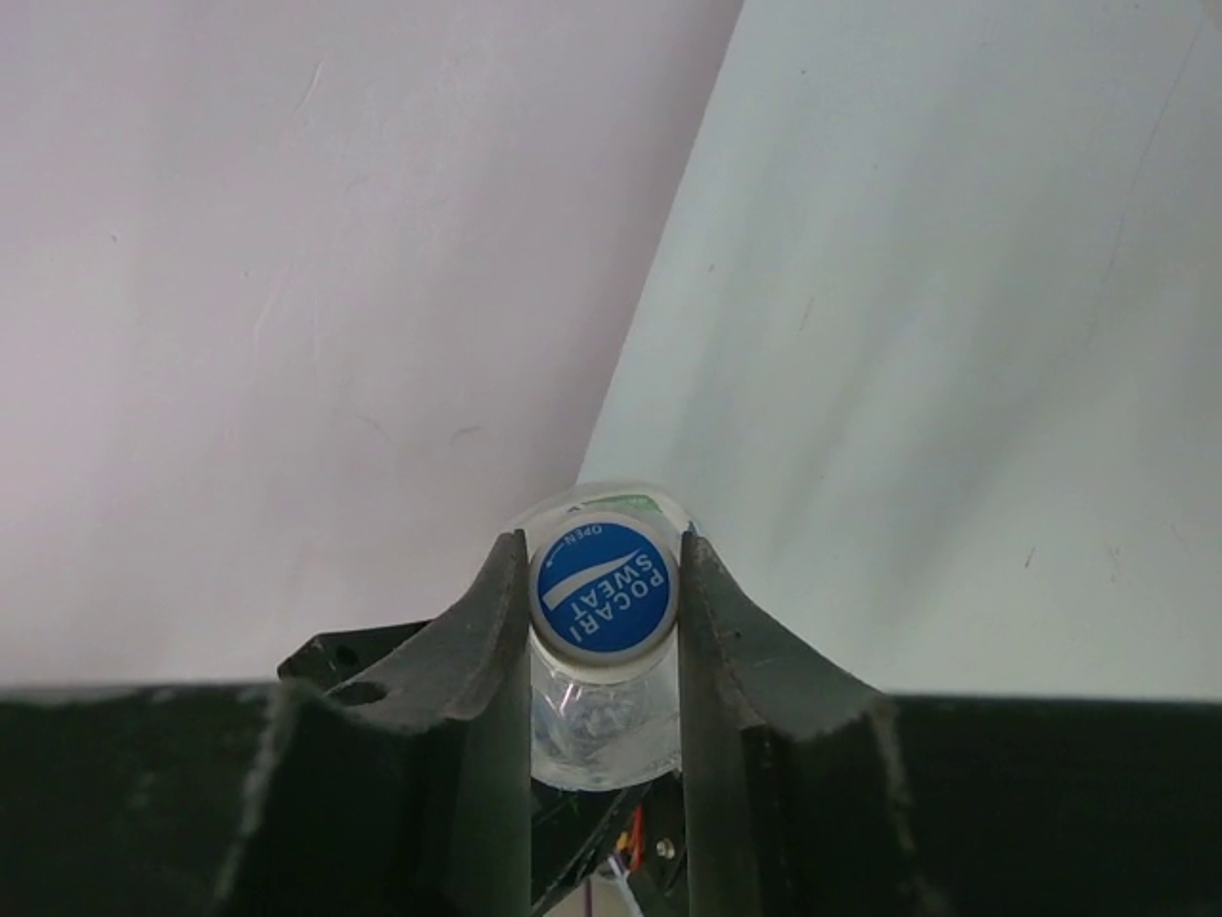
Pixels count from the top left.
the blue-white label width, estimated	0.9 inches
measured distance the bottle at [604, 539] to the blue-white label at [604, 577]	0.3 inches
the blue-white label distance from lens	5.3 inches
